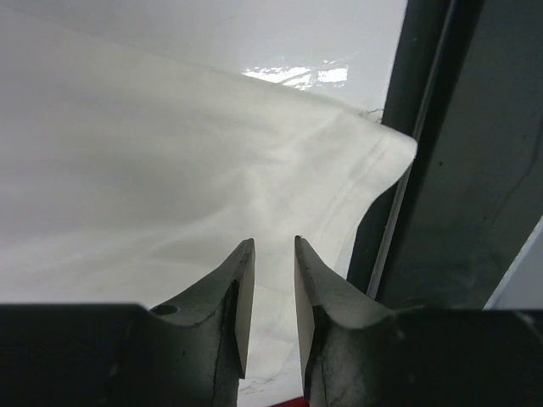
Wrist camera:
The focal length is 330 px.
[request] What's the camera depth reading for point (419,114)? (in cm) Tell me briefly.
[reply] Seen from the camera, point (419,114) lies at a depth of 17.3 centimeters.
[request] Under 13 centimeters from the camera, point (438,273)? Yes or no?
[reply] No.
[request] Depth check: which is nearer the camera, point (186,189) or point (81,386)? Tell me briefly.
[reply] Between point (186,189) and point (81,386), the one closer to the camera is point (81,386).
